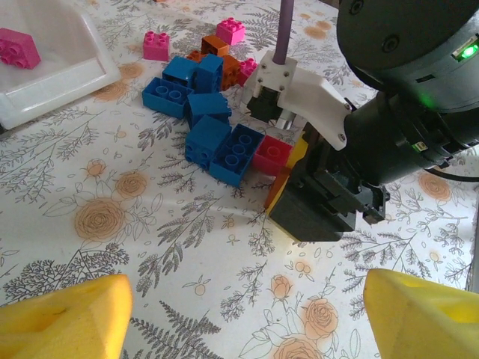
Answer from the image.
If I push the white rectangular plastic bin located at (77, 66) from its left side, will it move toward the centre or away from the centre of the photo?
Toward the centre.
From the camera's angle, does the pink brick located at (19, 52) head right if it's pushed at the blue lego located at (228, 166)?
Yes.
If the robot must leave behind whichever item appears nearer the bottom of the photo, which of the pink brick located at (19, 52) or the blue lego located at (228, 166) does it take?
The pink brick.
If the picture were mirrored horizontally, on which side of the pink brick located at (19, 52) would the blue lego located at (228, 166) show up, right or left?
Left.
